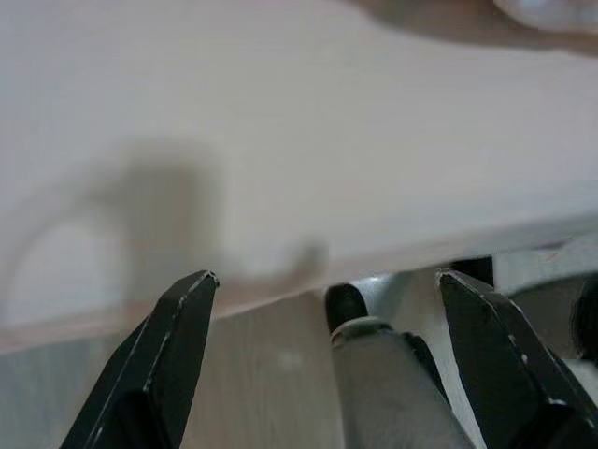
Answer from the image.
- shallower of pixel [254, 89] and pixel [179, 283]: pixel [179, 283]
